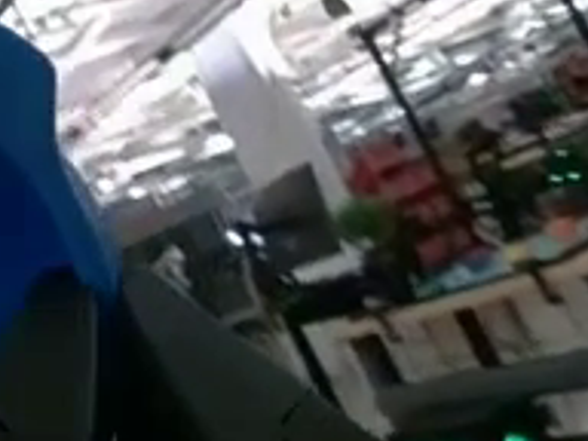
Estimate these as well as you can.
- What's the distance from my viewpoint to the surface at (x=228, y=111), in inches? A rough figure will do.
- 205 in
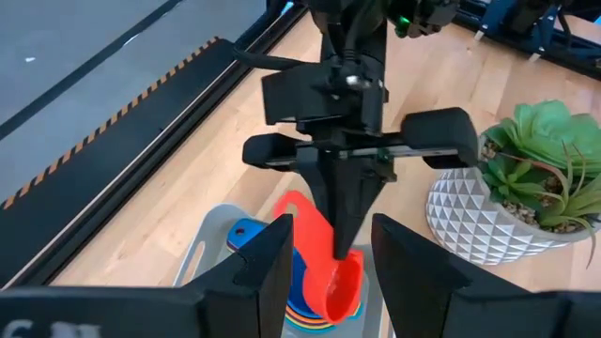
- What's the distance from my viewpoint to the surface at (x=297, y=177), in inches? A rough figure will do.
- 16 in
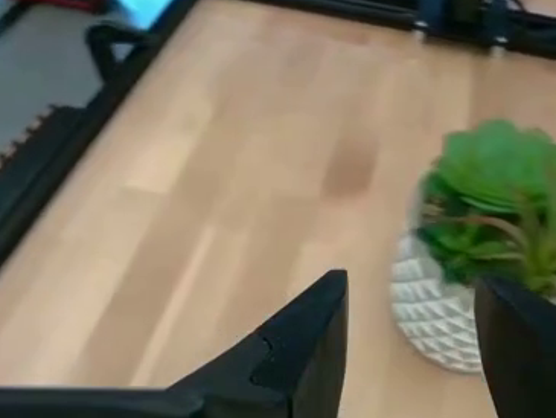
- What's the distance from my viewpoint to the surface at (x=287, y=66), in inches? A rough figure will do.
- 24 in
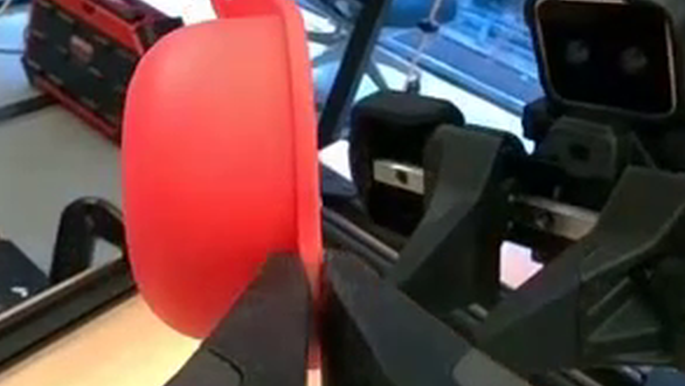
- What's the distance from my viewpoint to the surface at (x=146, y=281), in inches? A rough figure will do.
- 5 in
